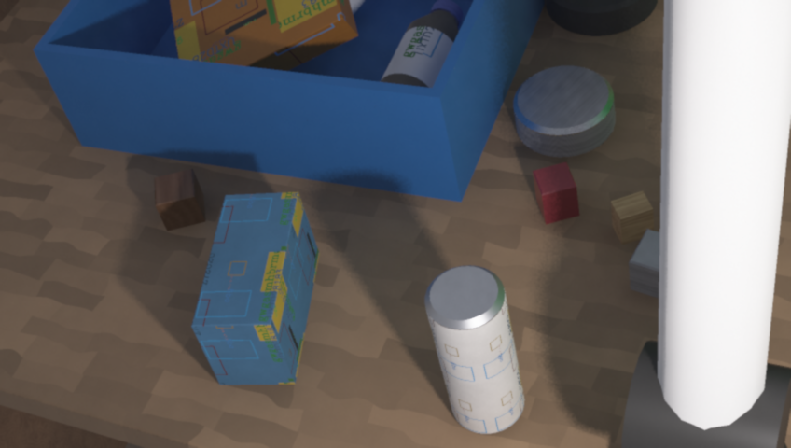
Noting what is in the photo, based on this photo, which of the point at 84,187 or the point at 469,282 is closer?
the point at 469,282

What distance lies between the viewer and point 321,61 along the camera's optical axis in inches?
47.79

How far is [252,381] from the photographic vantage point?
0.97m

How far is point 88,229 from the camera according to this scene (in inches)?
44.22

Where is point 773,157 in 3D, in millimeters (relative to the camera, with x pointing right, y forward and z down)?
(185, 622, -33)

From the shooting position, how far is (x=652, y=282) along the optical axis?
951 millimetres

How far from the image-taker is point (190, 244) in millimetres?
1089

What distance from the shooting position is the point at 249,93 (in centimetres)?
105.3

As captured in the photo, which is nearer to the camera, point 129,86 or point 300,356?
point 300,356

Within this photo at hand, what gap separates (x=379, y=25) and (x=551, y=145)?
258 millimetres

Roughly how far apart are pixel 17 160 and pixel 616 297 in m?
0.59

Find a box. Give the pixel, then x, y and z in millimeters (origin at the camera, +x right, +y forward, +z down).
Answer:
(257, 289), at (-102, 937, 49)

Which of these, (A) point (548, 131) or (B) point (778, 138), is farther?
(A) point (548, 131)

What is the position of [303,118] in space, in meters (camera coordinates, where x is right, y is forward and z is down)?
(-0.076, 1.053, -0.088)

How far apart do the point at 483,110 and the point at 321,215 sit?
0.541ft

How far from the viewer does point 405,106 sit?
999 mm

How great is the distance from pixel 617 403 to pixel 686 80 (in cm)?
36.6

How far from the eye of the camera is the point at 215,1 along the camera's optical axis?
45.63 inches
